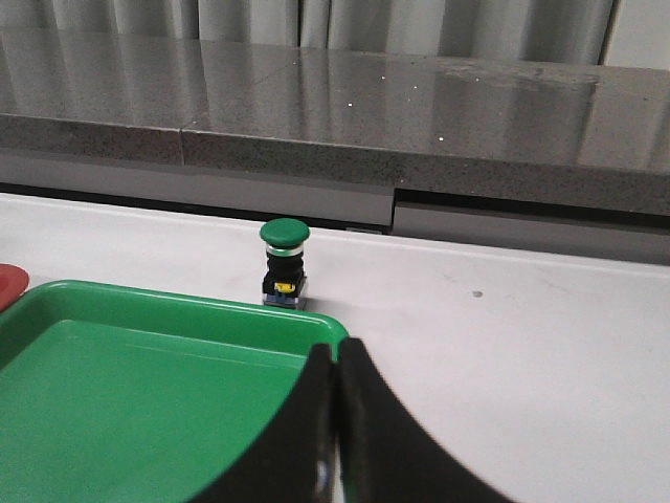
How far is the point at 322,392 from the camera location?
0.292ft

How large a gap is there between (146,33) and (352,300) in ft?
3.075

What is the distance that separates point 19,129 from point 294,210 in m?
0.309

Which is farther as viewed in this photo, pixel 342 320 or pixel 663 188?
pixel 663 188

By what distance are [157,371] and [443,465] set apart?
1.083ft

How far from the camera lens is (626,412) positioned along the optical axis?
1.134ft

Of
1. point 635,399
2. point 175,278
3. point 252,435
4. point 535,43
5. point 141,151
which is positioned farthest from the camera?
point 535,43

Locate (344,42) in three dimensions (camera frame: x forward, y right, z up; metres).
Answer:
(1.064, 0.027, 0.404)

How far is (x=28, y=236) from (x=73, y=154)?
100mm

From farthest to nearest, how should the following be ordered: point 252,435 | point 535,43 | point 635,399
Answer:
point 535,43, point 635,399, point 252,435

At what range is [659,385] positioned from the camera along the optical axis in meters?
0.370

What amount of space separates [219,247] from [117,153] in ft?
0.515

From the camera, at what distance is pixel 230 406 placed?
0.336 meters

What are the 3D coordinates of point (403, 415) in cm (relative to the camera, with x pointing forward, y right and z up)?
(8.2, 1.1, -2.8)

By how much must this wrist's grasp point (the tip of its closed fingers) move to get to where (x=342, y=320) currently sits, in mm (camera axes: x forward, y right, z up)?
(306, 6, -34)

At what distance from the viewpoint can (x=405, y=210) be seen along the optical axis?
21.41 inches

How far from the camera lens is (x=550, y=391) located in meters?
0.361

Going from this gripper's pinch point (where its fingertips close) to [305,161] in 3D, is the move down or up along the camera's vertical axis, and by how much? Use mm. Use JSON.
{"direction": "up", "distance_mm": 110}

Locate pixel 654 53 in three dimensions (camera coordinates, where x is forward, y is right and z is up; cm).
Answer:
(95.9, 59.7, 34.2)

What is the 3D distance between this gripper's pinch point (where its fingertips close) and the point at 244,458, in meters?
0.048

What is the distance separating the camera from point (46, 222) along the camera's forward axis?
0.553m

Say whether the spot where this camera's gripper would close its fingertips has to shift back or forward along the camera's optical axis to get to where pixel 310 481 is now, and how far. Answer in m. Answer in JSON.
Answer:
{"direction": "back", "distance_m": 0.052}

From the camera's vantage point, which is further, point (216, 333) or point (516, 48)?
point (516, 48)

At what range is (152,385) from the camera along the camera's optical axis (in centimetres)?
35.0

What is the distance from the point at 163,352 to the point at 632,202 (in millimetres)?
430

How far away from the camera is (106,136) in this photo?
54.8cm

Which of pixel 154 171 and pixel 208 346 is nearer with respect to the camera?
pixel 208 346
